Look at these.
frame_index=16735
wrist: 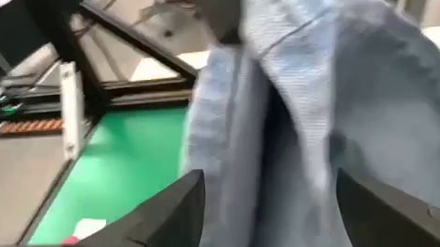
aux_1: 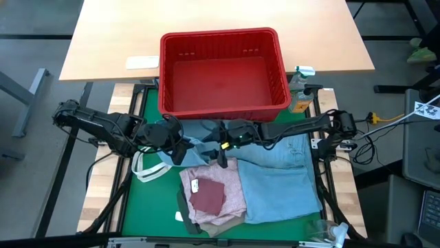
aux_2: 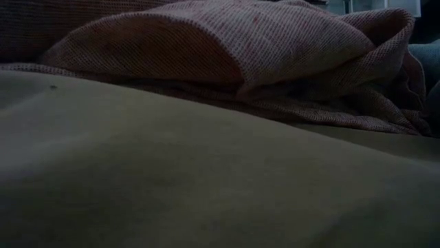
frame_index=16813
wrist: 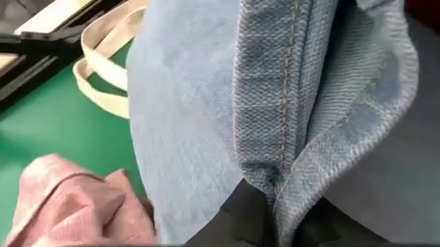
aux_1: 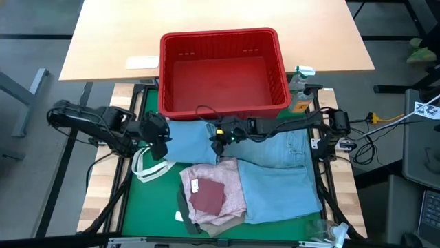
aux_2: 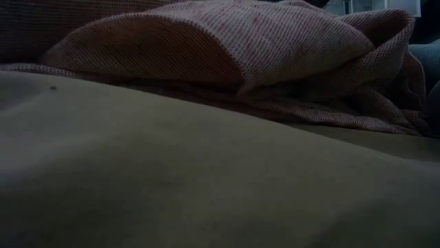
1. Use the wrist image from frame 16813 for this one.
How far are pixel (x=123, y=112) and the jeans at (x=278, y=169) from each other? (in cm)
roughly 29.7 centimeters
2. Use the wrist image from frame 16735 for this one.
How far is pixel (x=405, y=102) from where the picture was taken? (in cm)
roughly 27.9 centimeters
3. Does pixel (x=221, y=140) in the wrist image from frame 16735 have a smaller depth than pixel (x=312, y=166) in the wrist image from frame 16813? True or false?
false
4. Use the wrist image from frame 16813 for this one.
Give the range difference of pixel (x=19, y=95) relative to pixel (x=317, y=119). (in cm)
roughly 37.7 centimeters
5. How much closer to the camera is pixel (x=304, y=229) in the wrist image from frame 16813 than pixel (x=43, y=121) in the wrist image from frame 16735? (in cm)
52.1 centimeters
